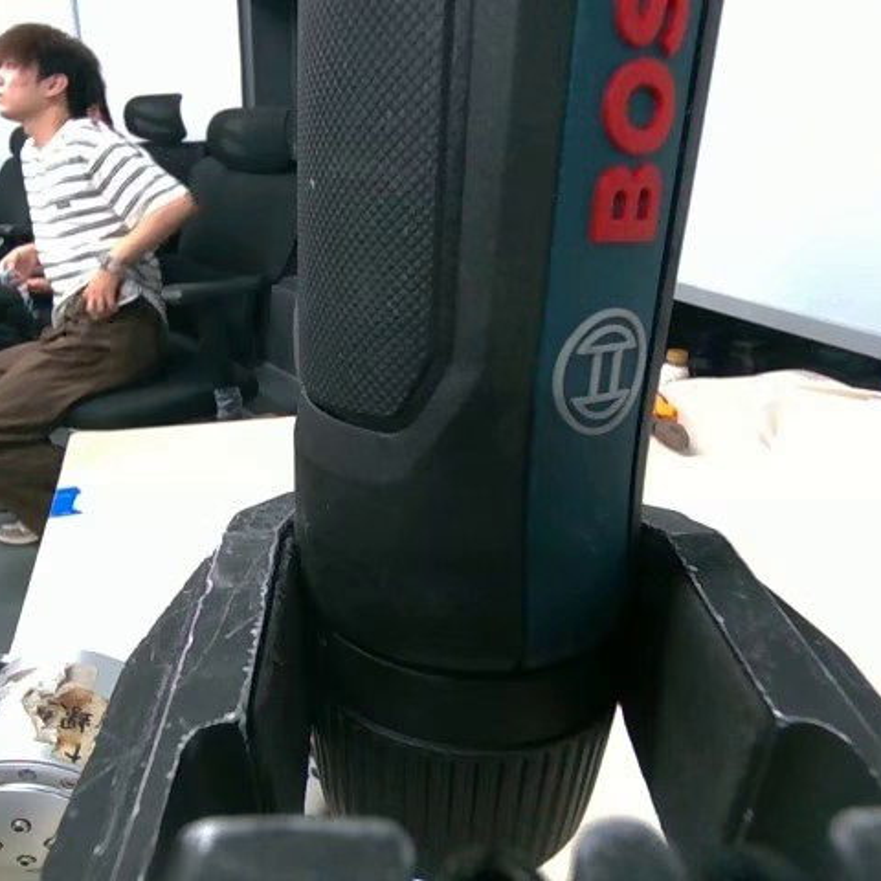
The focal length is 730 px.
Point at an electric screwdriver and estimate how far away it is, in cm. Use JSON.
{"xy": [500, 147], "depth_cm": 5.5}
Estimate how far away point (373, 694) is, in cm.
7.4
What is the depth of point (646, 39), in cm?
5.6
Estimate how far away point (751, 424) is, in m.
0.66
